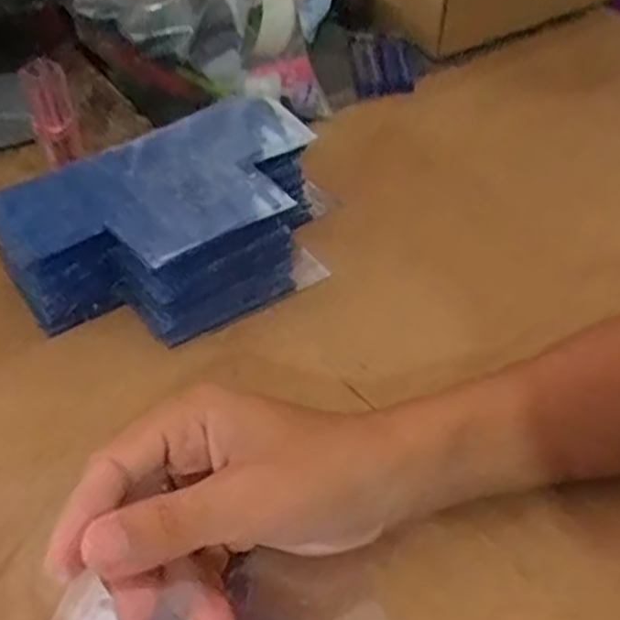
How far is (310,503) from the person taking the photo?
10.27 inches

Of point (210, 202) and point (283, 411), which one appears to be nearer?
point (283, 411)

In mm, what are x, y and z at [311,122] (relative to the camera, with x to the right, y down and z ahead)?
(1, -144, 558)

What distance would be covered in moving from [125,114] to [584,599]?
455 mm

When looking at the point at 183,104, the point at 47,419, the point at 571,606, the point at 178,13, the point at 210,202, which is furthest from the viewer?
the point at 183,104

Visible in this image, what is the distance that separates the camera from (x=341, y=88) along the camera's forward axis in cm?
61.0

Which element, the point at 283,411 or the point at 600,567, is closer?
the point at 283,411

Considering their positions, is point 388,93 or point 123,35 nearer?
point 123,35

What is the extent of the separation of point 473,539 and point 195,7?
1.263 feet

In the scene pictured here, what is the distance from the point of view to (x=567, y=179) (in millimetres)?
642

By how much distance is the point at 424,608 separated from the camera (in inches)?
11.72

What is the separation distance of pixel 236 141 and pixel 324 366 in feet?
0.49

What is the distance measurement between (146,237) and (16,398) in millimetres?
103

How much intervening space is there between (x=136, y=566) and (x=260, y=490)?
4.8 cm

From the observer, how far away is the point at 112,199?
0.39 meters

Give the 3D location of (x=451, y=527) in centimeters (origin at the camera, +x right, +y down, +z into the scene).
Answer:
(6.3, 9.7, 32.5)

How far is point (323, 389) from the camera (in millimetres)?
372

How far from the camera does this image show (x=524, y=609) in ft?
0.98

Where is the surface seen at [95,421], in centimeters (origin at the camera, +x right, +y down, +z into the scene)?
(-10.3, 5.4, 35.4)

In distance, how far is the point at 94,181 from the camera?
400 millimetres

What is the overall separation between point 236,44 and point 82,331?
0.841ft

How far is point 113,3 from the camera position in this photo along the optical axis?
500 mm

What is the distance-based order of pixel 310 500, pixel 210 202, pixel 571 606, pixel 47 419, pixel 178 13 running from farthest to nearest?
pixel 178 13 > pixel 210 202 > pixel 47 419 > pixel 571 606 > pixel 310 500
